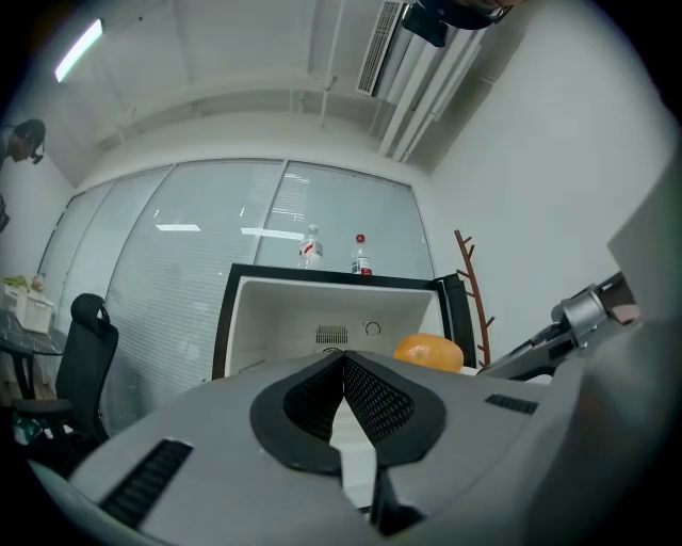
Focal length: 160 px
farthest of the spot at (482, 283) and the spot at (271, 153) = The spot at (271, 153)
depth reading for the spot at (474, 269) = 89.7 centimetres
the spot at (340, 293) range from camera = 28.7 centimetres
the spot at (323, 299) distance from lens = 31.7 centimetres
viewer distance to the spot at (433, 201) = 122.3 centimetres
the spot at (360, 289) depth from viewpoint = 27.1 centimetres
